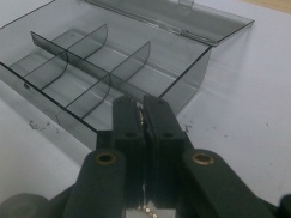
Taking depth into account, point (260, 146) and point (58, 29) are 244 mm apart.
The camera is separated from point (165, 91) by 182 mm.
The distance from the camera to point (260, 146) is 206 mm.
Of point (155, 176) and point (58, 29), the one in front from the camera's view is point (155, 176).
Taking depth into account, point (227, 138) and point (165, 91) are 67 mm apart.
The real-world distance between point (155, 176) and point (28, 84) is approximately 145 mm.
